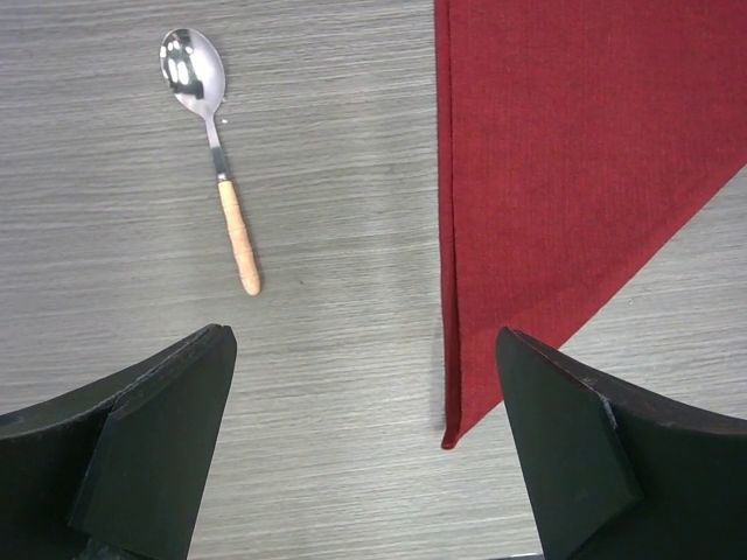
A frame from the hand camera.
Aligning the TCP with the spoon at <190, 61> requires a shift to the left.
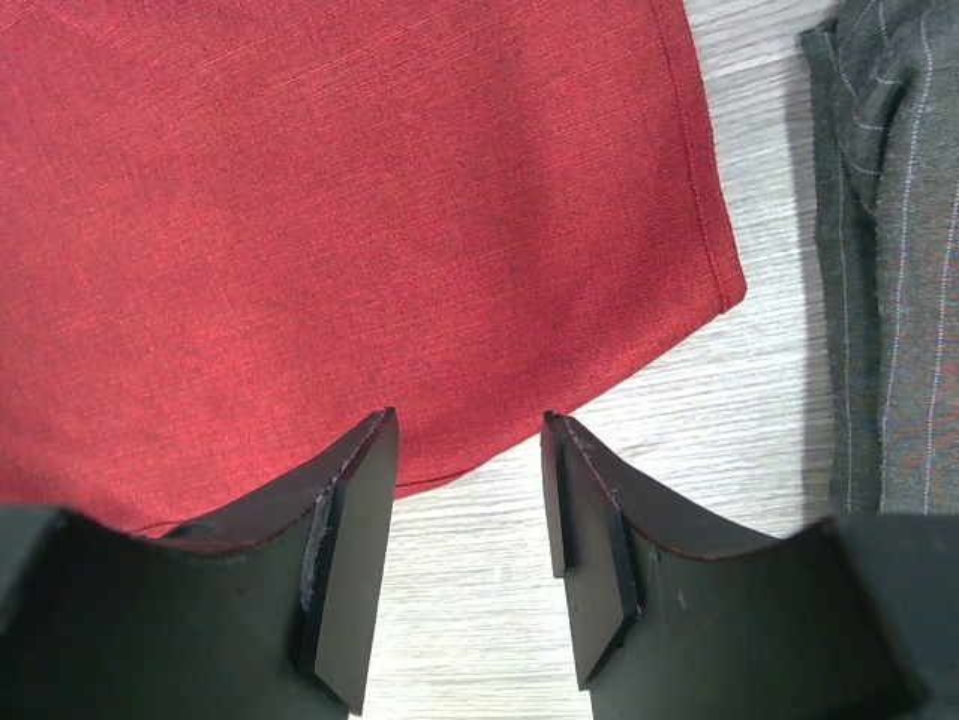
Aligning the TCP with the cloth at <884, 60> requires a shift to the right.
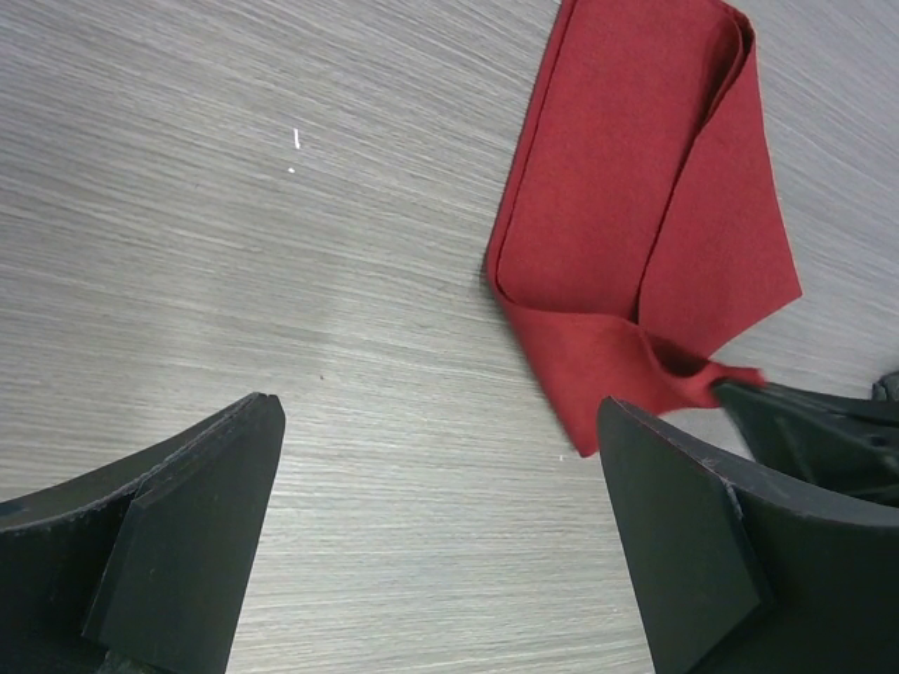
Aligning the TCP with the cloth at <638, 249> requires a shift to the right.
